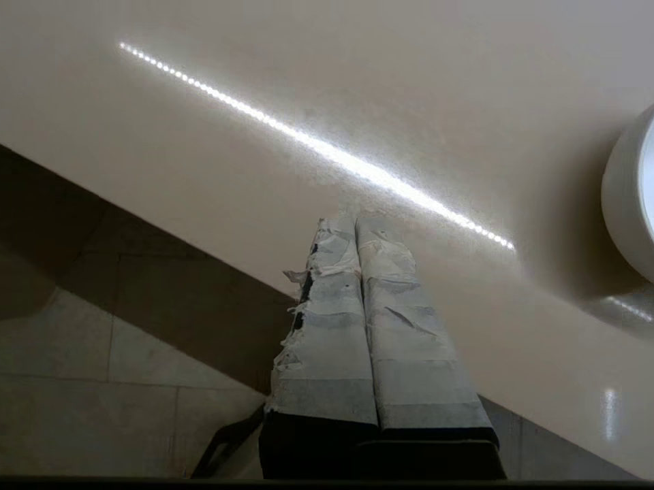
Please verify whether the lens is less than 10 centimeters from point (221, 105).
No
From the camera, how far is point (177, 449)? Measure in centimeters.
111.4 centimeters from the camera.
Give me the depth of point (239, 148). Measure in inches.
Around 9.9 inches.
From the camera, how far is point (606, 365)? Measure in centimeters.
Looks like 25.8 centimeters.
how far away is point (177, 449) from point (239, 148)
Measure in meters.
About 1.088 meters apart.
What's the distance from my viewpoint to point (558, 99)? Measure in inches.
The camera is 10.4 inches from point (558, 99).
